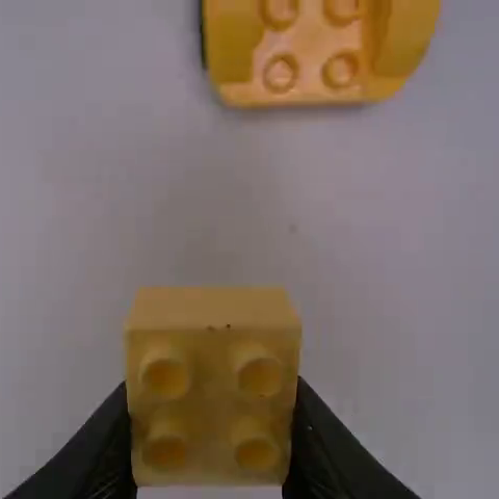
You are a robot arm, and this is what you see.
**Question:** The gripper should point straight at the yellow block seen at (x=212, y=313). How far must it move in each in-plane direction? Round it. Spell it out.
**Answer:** zero centimetres to the left; three centimetres up

